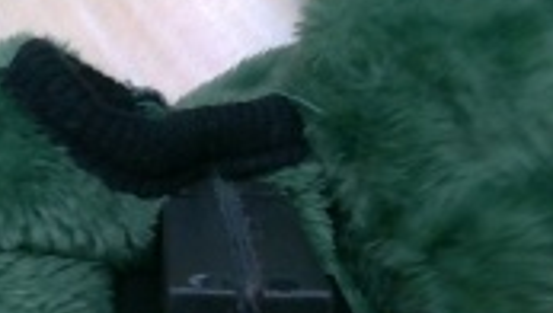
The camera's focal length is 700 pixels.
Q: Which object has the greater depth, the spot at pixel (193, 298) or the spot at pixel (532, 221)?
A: The spot at pixel (532, 221).
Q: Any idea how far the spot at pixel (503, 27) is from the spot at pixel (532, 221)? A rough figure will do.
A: 3 cm.
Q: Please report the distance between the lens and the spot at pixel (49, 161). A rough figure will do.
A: 9 cm.
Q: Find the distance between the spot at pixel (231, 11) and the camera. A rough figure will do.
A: 15 cm.
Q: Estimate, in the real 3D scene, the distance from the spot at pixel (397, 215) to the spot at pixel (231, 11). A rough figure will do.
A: 8 cm.
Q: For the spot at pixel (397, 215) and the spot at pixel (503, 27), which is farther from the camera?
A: The spot at pixel (503, 27).
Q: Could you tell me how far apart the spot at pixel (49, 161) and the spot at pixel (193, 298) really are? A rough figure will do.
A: 3 cm.
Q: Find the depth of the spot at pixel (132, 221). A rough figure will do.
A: 9 cm.
